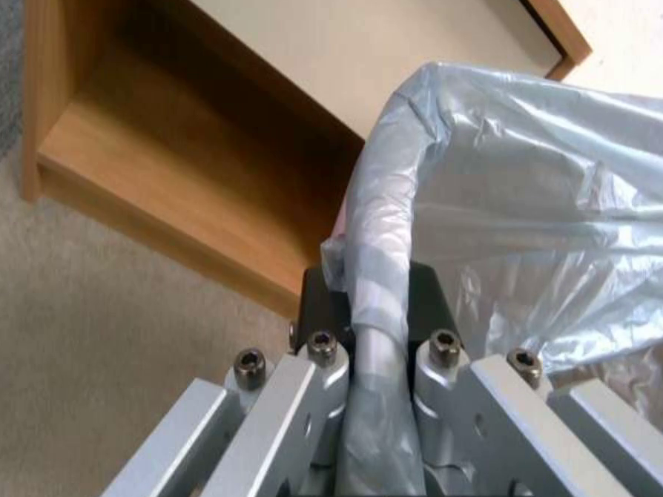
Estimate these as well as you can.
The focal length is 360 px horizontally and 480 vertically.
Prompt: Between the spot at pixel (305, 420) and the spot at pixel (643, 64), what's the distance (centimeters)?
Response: 85.5 cm

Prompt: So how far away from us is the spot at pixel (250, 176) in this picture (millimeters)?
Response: 536 mm

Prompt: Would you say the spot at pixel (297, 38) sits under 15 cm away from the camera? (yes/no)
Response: no

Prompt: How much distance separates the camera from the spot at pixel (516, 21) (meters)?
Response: 0.275 m

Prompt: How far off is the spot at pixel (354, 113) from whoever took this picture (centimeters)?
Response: 33.4 cm

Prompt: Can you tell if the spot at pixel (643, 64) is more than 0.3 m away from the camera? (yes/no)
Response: yes

